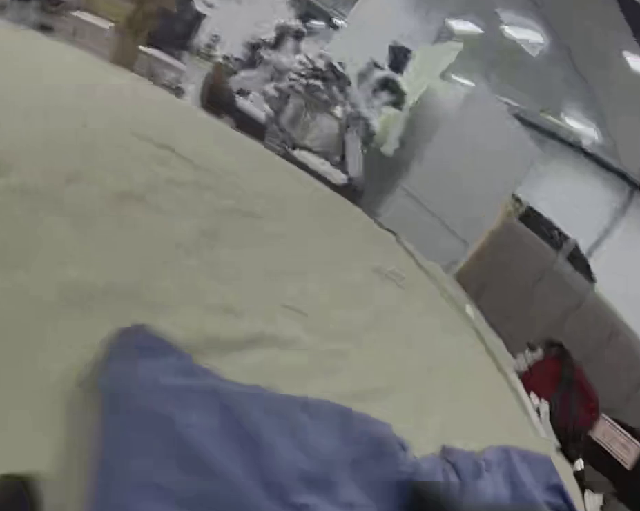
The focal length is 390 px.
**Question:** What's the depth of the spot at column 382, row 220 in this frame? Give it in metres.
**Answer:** ~3.56 m

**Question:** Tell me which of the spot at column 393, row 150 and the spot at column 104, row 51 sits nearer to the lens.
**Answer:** The spot at column 104, row 51

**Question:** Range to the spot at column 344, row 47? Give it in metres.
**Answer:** ~5.52 m

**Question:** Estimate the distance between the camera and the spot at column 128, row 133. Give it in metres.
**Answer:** ~0.49 m

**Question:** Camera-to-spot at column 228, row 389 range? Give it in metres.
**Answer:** ~0.21 m

